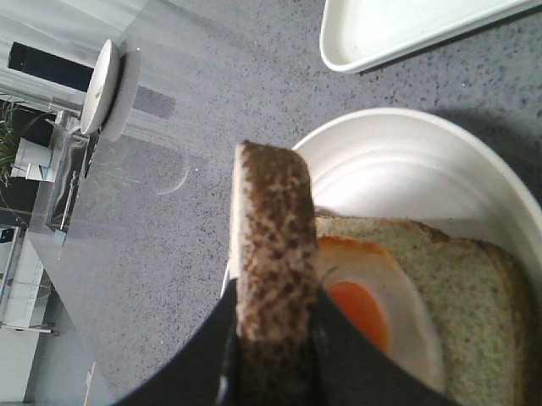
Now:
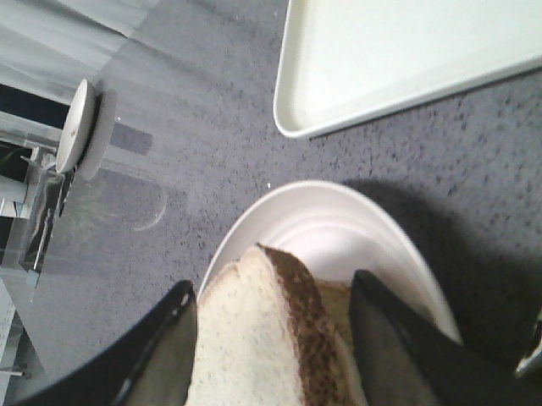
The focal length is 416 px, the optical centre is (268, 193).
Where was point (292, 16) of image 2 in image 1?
out of view
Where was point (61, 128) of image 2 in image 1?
[85, 90]
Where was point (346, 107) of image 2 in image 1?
[407, 34]
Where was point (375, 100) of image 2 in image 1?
[443, 21]
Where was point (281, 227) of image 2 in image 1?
[329, 167]
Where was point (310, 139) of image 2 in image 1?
[361, 73]
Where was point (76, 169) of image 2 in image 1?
[101, 130]
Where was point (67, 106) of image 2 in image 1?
[91, 69]
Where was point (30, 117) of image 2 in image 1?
[55, 79]
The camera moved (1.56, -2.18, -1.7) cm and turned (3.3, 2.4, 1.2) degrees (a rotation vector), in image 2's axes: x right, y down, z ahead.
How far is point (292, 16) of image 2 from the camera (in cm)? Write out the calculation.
In image 1: out of view, so can't triangulate
Depth ≈ 30.3 cm
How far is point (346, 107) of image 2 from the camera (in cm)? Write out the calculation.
In image 1: (407, 34)
Lens distortion: small
Without the rotation = (407, 34) rotated by (-3.3, -2.4, -1.2) degrees = (382, 60)
Shift in y = 60 − 107 = -47 px
Pixels from centre = 60 − 193 = -133 px
Depth = (focal length × move down − pixels from centre × move ahead) / shift = (416 × (-2.18) − (-133) × (-1.7)) / (-47) = (-906.88 − 226.1) / (-47) = -1132.98 / (-47) = 24.1 cm
